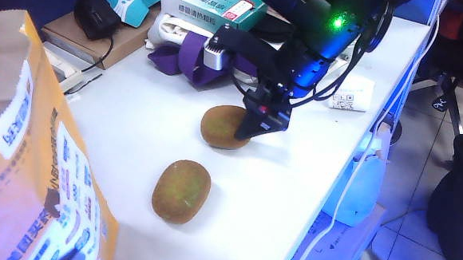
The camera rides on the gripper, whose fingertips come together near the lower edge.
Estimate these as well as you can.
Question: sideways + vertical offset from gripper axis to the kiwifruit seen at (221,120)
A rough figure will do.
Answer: Go 4 centimetres to the left and 16 centimetres down.

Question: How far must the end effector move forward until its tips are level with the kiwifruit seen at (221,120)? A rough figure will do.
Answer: Close to 34 centimetres.

